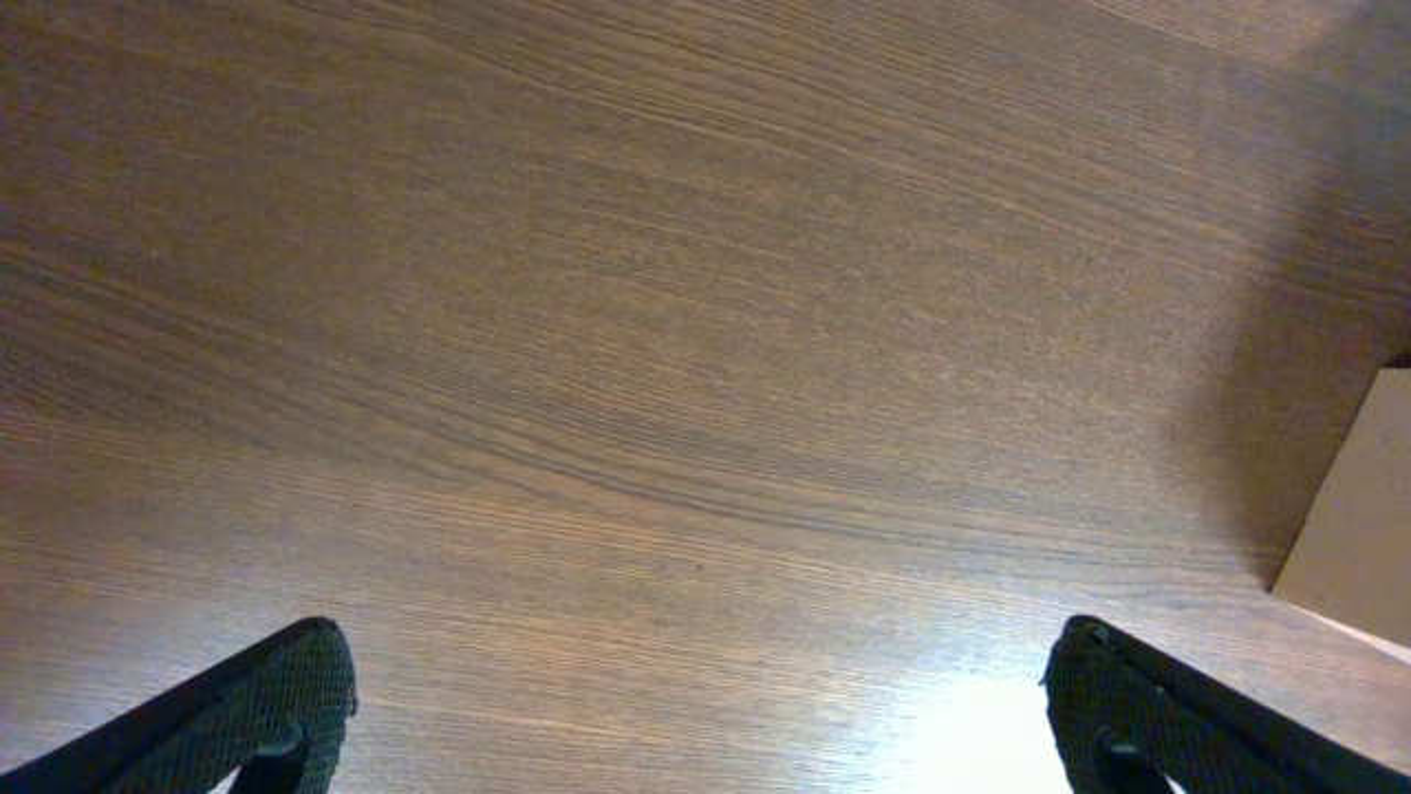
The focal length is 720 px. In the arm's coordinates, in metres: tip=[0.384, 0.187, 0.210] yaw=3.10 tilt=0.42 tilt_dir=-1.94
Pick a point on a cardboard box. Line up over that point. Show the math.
Cardboard box: pixel (1345, 581)
Going straight down, the gripper lands at: (633, 447)
Gap right in the picture ≈ 0.354 m
Gap up in the picture ≈ -0.067 m
Picture right, in the arm's axes = (cos(yaw), sin(yaw)) = (cos(3.10), sin(3.10)) = (-0.999, 0.042)
Picture up, in the arm's axes = (-sin(yaw), cos(yaw)) = (-0.042, -0.999)
Move = gap right × picture right + gap up × picture up = 0.354 × (-0.999, 0.042) + (-0.067) × (-0.042, -0.999) = (-0.351, 0.082) m
Target = tip + move = (0.384, 0.187) + (-0.351, 0.082) = (0.033, 0.269) m
Distance to move = √((-0.351)² + 0.082²) = 0.360 m
Lined up before moving (within 0.02 m)? 0.360 ≥ 0.02, so no
